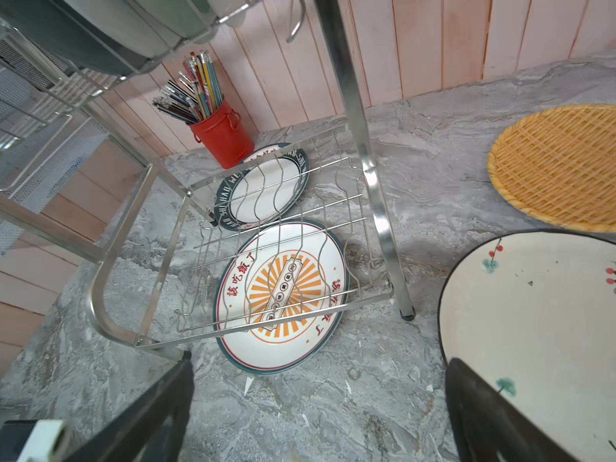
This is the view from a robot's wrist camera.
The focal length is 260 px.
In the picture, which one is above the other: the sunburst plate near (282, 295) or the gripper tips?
The sunburst plate near (282, 295) appears above the gripper tips in the picture.

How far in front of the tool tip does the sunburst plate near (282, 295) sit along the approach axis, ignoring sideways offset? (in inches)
8.6 in.

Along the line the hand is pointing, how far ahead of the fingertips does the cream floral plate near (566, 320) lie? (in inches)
4.2 in ahead.

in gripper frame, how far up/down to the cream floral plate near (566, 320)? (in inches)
It's 3.4 in down in the gripper's frame.

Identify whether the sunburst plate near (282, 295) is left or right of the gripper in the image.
Easy: left.

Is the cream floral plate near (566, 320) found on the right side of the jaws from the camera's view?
Yes.

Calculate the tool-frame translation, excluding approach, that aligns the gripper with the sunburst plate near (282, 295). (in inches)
The gripper should go 1.8 in left and 6.1 in down.

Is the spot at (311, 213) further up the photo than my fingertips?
Yes.

